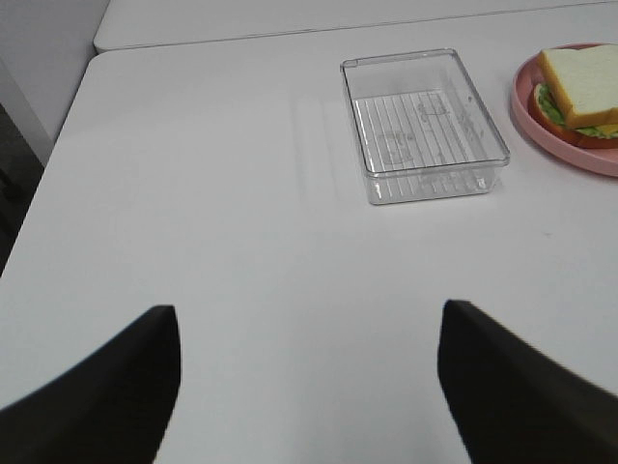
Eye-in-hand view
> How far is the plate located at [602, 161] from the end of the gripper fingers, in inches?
17.5 in.
